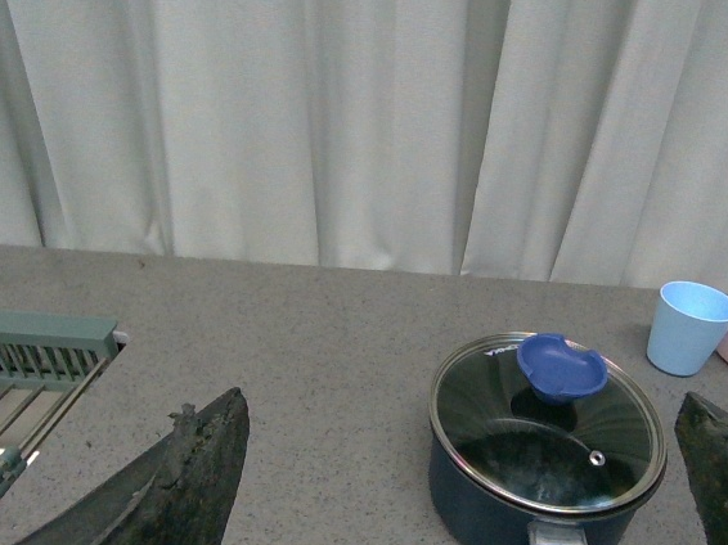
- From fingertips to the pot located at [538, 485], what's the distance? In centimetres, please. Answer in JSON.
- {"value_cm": 24.1}
